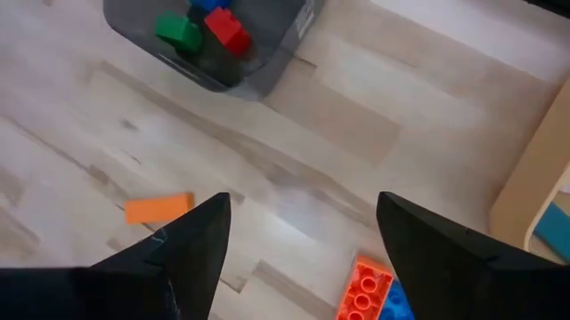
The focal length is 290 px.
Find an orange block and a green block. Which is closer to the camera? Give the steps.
Orange block: pixel (158, 209), depth ≈ 29.3 cm
Green block: pixel (176, 30), depth ≈ 26.4 cm
Comparison: 26.4 < 29.3
Closer: green block
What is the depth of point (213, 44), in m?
0.296
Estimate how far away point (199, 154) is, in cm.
29.8
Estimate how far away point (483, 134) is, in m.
0.247
